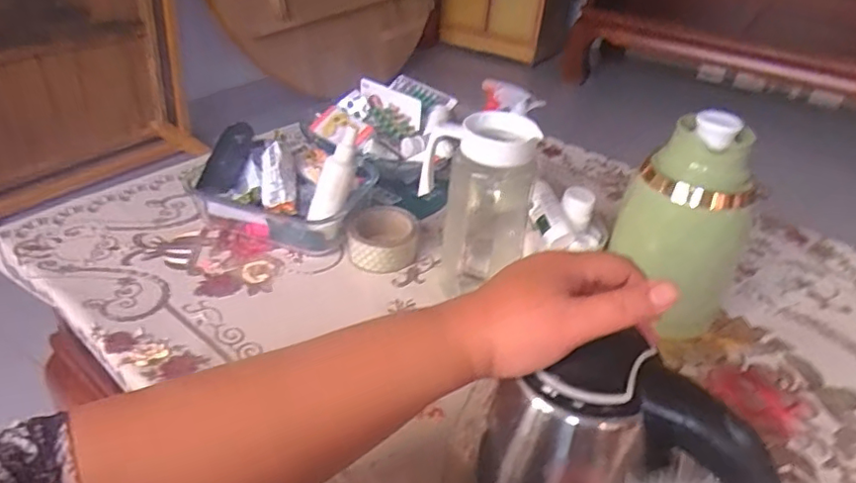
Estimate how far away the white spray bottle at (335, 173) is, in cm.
68.0
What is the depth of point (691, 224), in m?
0.56
